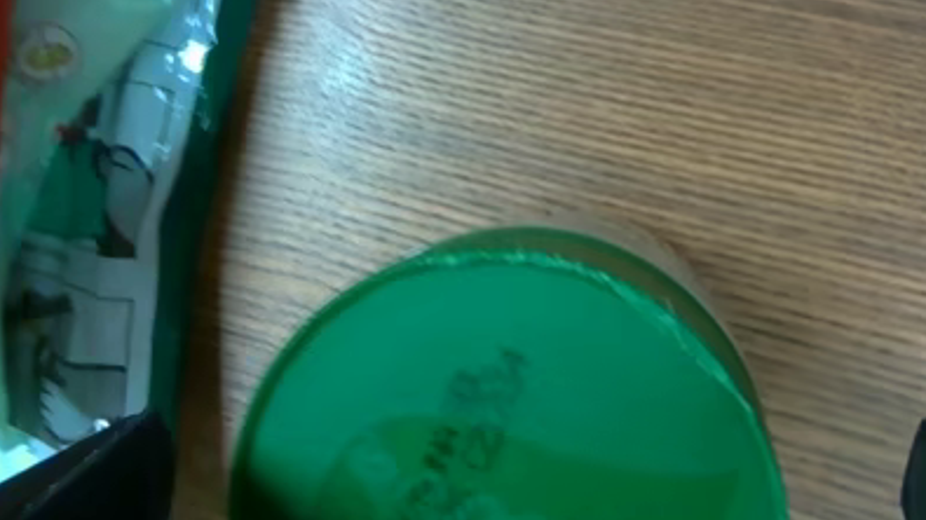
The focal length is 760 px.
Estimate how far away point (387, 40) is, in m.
0.175
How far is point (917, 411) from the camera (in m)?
0.157
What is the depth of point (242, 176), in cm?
18.1
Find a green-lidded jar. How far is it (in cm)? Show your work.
Pixel: (507, 439)
Edge pixels: (252, 408), (758, 408)
Apparent size = 758 - 252 = 506 px
True size ≈ 5.6 cm
Distance from the camera = focal length · true size / apparent size = 760 · 5.6 / 506 = 8.4 cm
